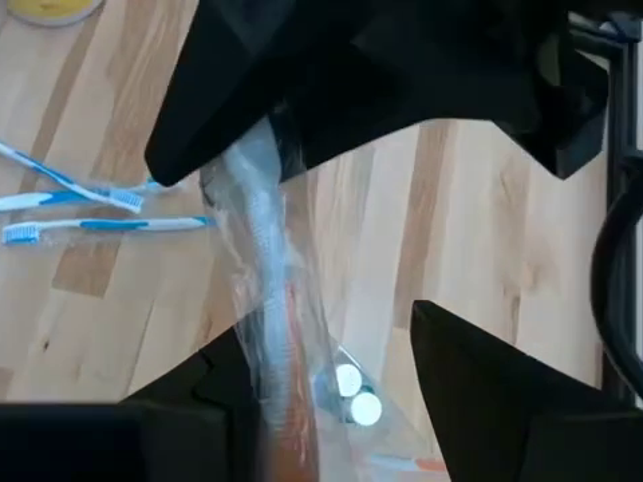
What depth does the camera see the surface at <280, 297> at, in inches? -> 3.0 in
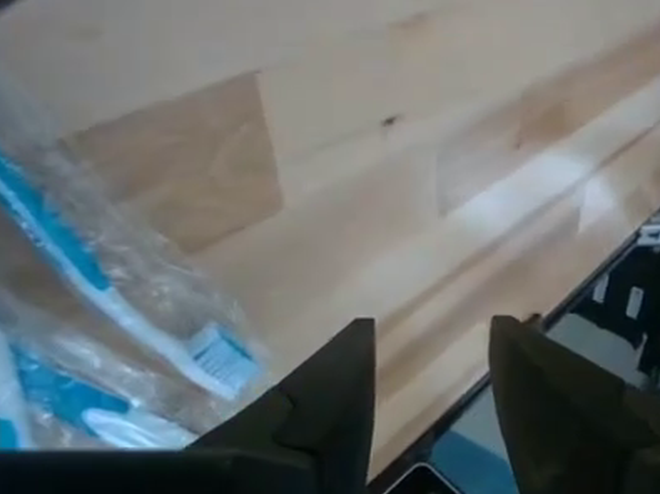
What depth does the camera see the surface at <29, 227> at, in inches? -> 4.9 in
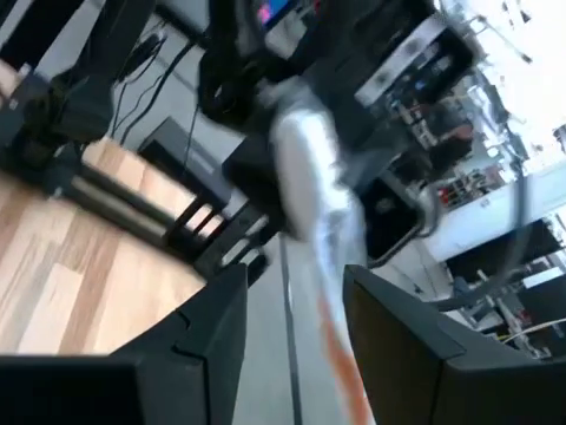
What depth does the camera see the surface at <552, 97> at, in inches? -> 189.2 in
